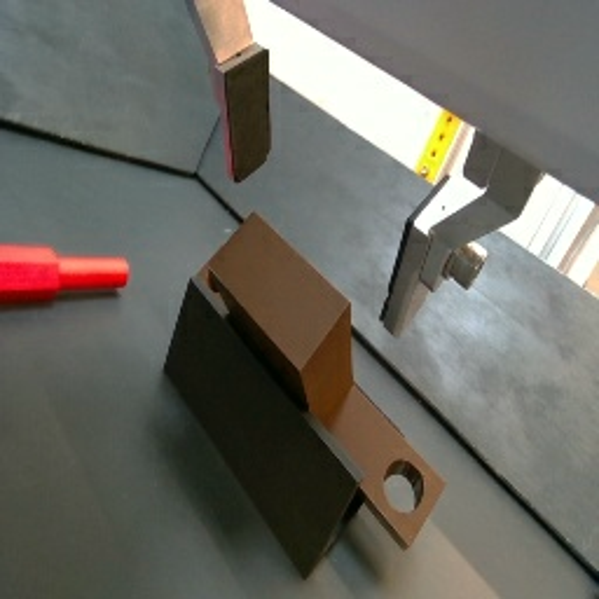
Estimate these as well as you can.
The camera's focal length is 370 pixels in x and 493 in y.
In this image, pixel column 295, row 225 is behind pixel column 345, row 324 by roughly thirty-two centimetres.
The extra depth of pixel column 558, row 546 over the fixture near column 244, row 441 is twelve centimetres.
Pixel column 169, row 529 sits fifteen centimetres from the camera.
Along the camera's viewing axis, pixel column 167, row 92 is forty-nine centimetres out.
Seen from the camera, pixel column 80, row 19 lies at a depth of forty centimetres.
